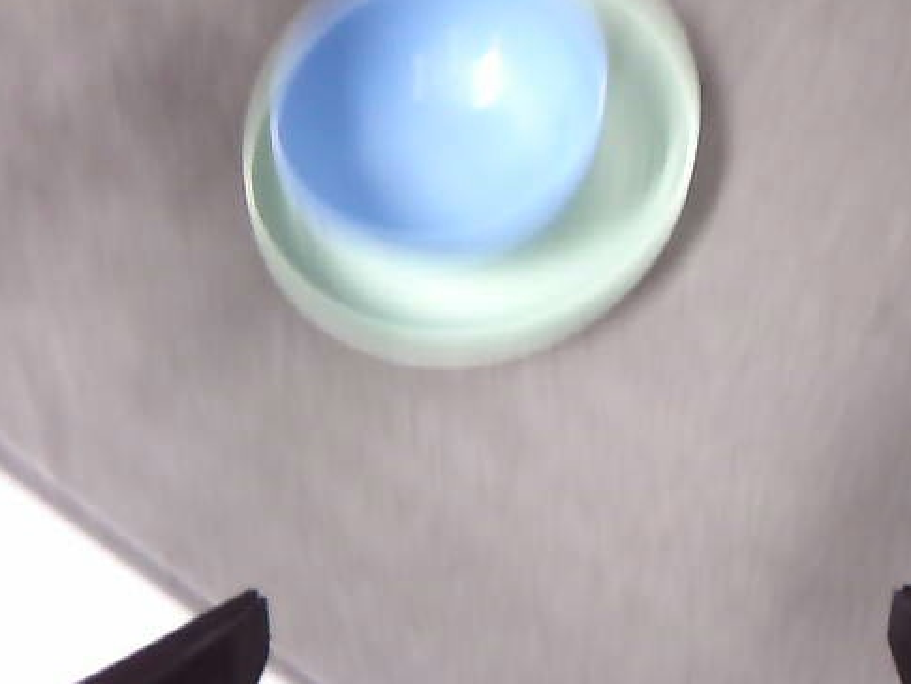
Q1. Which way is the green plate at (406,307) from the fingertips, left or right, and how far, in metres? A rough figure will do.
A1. 0.08 m left or so.

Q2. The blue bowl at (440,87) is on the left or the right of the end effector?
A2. Left, that's it.

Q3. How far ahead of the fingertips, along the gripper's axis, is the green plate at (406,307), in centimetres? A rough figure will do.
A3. Approx. 26 cm.

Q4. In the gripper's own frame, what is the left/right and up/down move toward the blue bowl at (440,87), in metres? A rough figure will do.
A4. Move the gripper 0.06 m left and 0.07 m up.

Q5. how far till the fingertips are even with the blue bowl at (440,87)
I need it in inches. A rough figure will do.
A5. I'd say 12 in.

